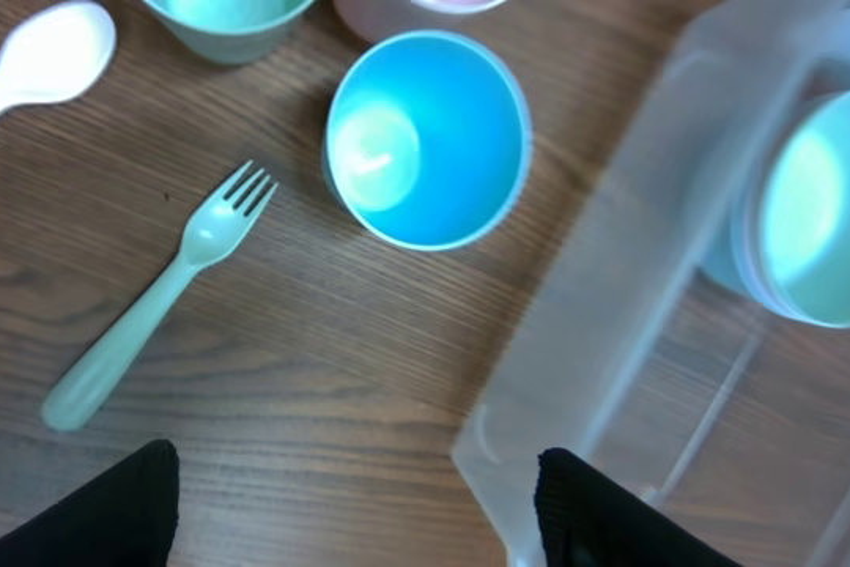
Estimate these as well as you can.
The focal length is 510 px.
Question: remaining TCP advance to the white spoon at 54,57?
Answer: 17.0 cm.

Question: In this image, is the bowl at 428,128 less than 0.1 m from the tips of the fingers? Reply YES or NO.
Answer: NO.

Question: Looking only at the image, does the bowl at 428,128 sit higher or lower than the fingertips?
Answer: Higher.

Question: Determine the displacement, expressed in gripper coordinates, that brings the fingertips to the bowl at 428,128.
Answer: 3.3 cm right, 3.1 cm up, 18.6 cm forward.

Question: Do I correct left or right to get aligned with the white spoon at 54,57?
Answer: Left.

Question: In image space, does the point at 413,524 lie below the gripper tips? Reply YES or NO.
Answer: YES.

